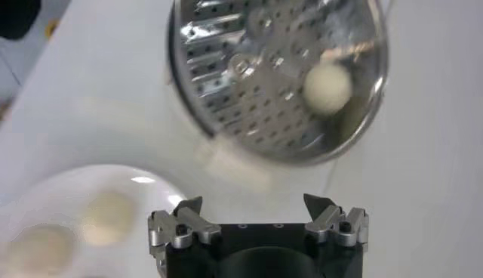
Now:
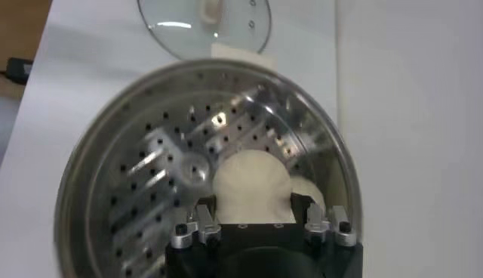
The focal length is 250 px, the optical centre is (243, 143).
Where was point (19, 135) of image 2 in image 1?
out of view
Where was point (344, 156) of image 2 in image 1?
[383, 55]
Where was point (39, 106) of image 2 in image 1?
out of view
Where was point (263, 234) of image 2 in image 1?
on the gripper
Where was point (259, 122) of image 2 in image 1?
[320, 12]
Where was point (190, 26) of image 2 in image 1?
out of view
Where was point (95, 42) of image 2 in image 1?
out of view
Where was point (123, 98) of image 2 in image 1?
out of view
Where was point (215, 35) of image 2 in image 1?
out of view
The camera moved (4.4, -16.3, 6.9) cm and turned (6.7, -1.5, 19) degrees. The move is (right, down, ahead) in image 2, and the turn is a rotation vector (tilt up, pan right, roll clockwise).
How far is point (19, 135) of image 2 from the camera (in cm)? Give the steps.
Match in image 1: out of view, so can't triangulate
Depth ≈ 37.7 cm
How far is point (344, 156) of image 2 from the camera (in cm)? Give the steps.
Match in image 1: (383, 55)
Lens distortion: small
Without the rotation = (383, 55) rotated by (-6.7, 1.5, -19) degrees = (355, 45)
Parallax in y = 45 - 156 = -111 px
Pixels from centre = 45 - 143 = -98 px
Depth = (focal length · move down - pixels from centre · move ahead) / parallax = (250 · (-16.3) - (-98) · 6.9) / (-111) = (-4075 - (-676.2)) / (-111) = -3398.8 / (-111) = 30.6 cm
